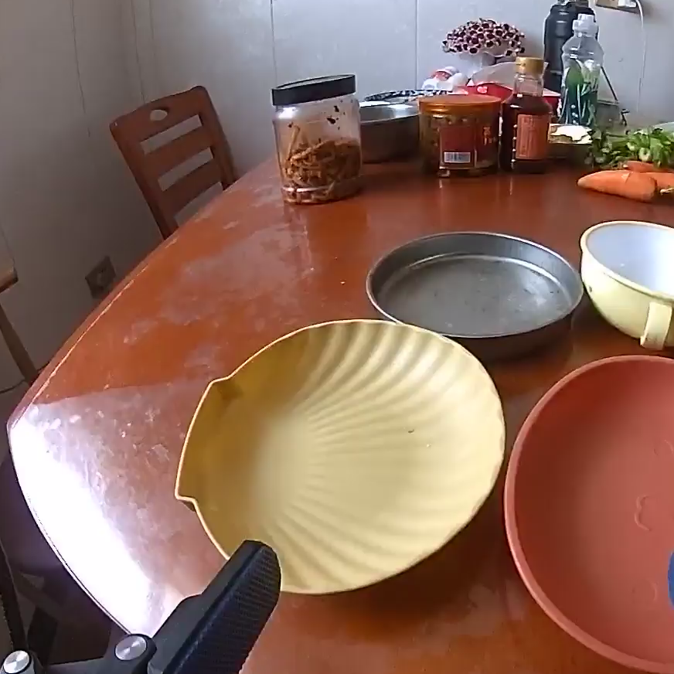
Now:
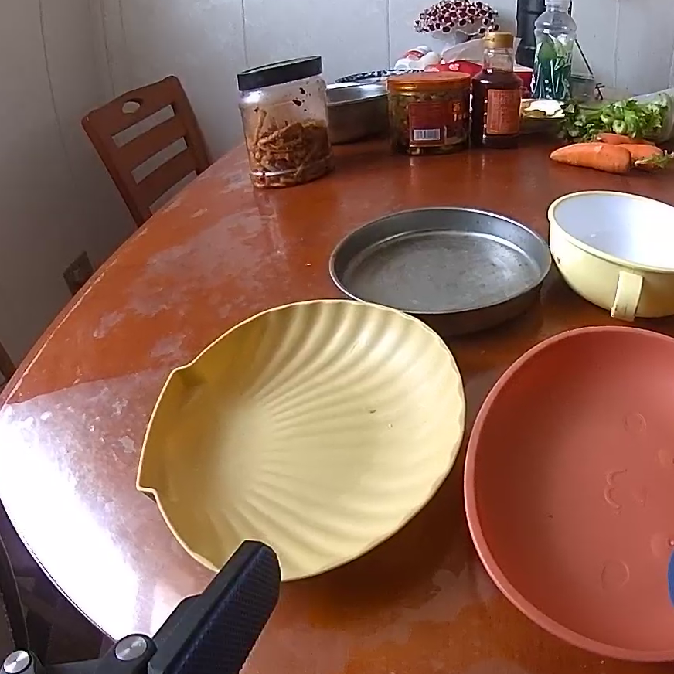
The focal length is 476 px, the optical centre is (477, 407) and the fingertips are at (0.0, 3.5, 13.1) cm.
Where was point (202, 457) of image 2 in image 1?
[241, 469]
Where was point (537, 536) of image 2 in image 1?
[573, 556]
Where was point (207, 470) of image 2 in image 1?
[247, 482]
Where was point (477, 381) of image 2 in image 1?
[514, 405]
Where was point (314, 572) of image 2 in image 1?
[354, 586]
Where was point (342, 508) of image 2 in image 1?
[384, 525]
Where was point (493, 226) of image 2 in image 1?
[525, 252]
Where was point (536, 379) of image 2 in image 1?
[571, 405]
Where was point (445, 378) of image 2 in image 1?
[484, 401]
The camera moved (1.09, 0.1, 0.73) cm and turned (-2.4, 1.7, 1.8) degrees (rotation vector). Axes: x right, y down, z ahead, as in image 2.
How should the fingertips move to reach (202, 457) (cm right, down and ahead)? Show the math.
Same point in image 1: (241, 469)
Lens distortion: too large to triangulate
Estimated depth ≈ 18.9 cm
Right of the camera ≈ -12.4 cm
Down from the camera ≈ 2.3 cm
Offset = (right, down, depth) - fingertips = (-12.4, 2.3, 18.9) - (0.0, 3.5, 13.1) = (-12.4, -1.2, 5.8) cm
Between the fingers? no
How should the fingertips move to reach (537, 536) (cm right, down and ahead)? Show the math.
Same point in image 1: (573, 556)
Lens distortion: too large to triangulate
Estimated depth ≈ 17.0 cm
Right of the camera ≈ 2.2 cm
Down from the camera ≈ 4.8 cm
Offset = (right, down, depth) - fingertips = (2.2, 4.8, 17.0) - (0.0, 3.5, 13.1) = (2.2, 1.3, 3.9) cm
Between the fingers? no
